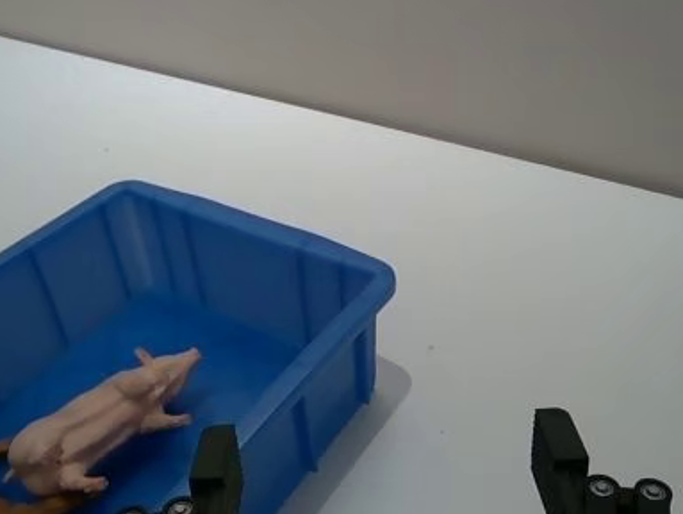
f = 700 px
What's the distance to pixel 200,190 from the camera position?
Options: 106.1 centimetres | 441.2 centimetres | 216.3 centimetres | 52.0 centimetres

52.0 centimetres

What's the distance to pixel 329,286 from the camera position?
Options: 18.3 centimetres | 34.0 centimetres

34.0 centimetres

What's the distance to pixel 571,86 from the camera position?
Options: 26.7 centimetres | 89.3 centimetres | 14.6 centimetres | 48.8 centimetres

48.8 centimetres

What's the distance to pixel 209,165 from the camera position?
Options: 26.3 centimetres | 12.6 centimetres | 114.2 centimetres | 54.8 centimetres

54.8 centimetres

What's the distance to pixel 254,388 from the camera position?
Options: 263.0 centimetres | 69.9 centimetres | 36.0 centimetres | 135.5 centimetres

36.0 centimetres

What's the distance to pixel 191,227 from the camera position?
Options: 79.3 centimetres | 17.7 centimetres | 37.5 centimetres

37.5 centimetres

